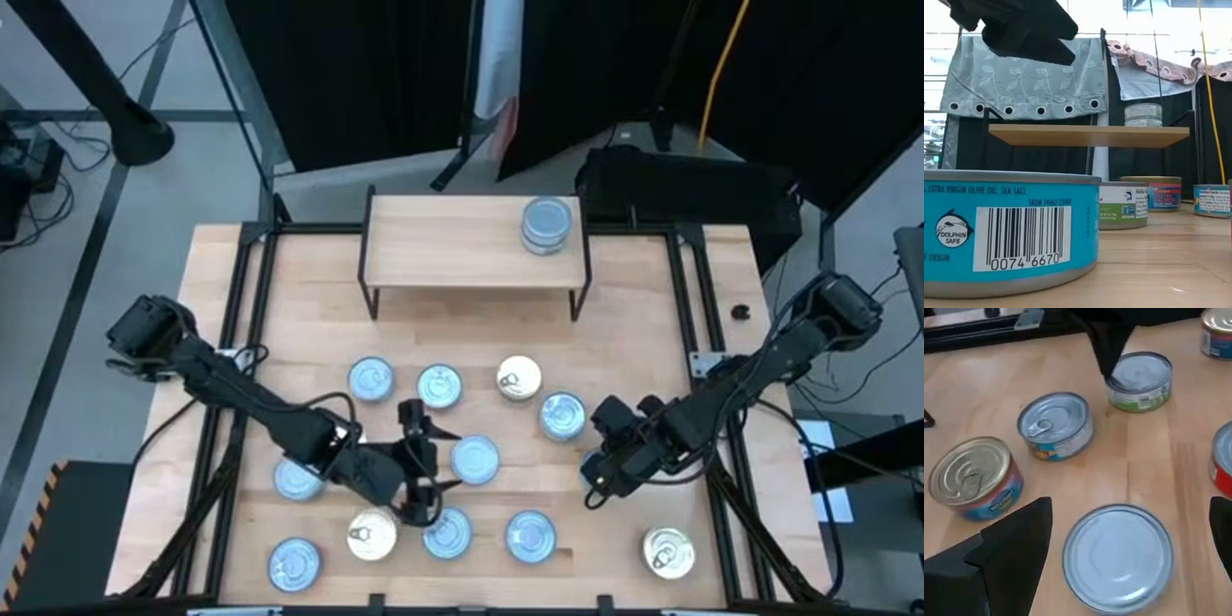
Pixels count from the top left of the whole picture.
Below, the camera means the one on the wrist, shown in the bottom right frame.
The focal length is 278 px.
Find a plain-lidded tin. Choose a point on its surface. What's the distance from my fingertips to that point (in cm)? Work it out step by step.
Where the fingertips would meet: pixel (1128, 513), depth ≈ 11.0 cm
Plain-lidded tin: pixel (1117, 556), depth ≈ 21.1 cm
Forward = object depth - fingertip depth = 21.1 - 11.0 = 10.1 cm
Right of the fingertips ≈ 0.2 cm
Down from the fingertips ≈ 5.1 cm
Distance = sqrt(forward^2 + right^2 + down^2) = sqrt(10.1^2 + 0.2^2 + 5.1^2) = 11.3 cm
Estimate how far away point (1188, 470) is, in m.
0.284
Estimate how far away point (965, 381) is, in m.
0.468
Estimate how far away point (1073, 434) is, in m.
0.304
